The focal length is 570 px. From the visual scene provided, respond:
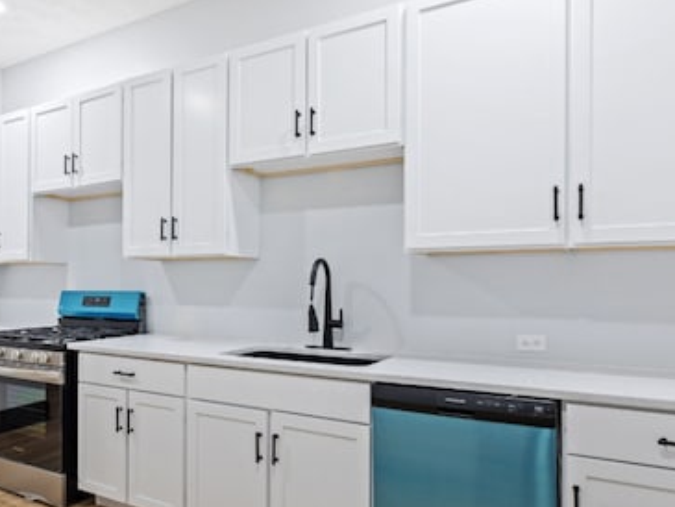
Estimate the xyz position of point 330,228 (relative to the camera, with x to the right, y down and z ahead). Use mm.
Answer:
(-48, -115, 2773)

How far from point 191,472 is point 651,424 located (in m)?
1.70

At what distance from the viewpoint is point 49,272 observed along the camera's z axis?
370 cm

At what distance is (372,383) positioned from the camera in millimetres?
2041

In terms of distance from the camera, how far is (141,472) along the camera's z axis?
2496 mm

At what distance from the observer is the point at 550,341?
7.71 feet

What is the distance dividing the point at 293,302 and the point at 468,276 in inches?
33.4

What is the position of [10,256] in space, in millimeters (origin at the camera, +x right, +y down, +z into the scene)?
(-2130, 15, 3467)

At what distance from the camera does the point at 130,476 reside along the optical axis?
252 centimetres

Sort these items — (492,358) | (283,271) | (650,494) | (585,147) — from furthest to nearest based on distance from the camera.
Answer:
(283,271) → (492,358) → (585,147) → (650,494)

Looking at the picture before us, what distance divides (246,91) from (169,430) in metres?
1.59

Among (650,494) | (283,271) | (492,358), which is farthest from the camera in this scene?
(283,271)

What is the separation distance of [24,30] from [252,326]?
7.89ft

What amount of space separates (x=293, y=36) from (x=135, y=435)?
1946 mm

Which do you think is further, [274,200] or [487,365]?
[274,200]

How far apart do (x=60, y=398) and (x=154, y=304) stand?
0.80m

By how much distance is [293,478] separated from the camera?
2.17 m

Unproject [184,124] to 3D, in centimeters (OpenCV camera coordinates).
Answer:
(-79, -65, 287)

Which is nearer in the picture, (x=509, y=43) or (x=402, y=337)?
(x=509, y=43)

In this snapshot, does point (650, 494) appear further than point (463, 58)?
No

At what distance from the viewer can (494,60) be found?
2196mm

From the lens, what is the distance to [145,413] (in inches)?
98.7

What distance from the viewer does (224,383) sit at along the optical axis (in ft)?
7.64
